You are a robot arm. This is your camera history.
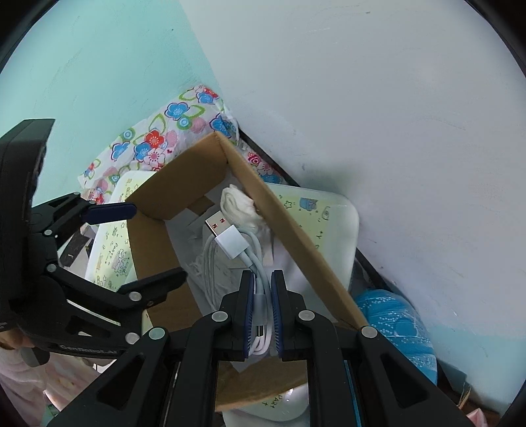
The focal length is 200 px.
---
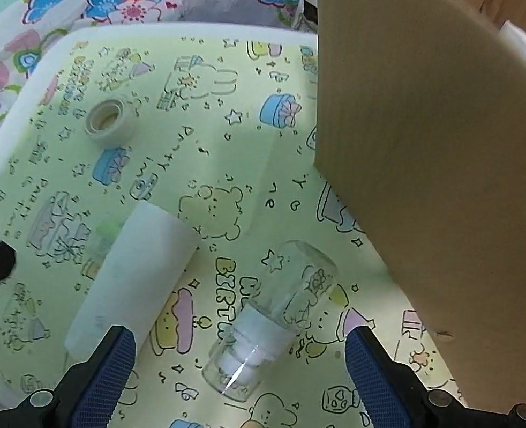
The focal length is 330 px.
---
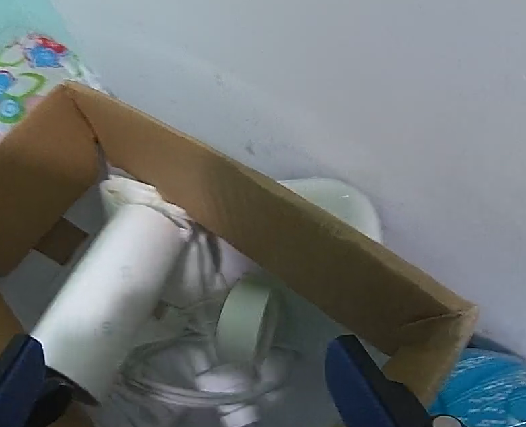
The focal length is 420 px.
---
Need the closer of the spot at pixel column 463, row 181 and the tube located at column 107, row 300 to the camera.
The tube located at column 107, row 300 is closest.
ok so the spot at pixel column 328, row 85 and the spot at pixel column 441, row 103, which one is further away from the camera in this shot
The spot at pixel column 328, row 85.
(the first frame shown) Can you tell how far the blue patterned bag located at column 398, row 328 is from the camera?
Looks like 21.0 centimetres.
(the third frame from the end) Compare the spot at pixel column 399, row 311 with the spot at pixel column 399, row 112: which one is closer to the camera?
The spot at pixel column 399, row 112 is the nearer one.
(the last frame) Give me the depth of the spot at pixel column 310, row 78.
Close to 27.8 centimetres.
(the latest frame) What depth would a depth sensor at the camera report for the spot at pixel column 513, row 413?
Depth: 23.2 centimetres.
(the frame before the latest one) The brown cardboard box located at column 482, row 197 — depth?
Close to 8.4 centimetres.
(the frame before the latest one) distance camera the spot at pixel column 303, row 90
Maybe 25.2 centimetres.
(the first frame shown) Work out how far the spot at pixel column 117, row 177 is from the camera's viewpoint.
Maybe 50.9 centimetres.
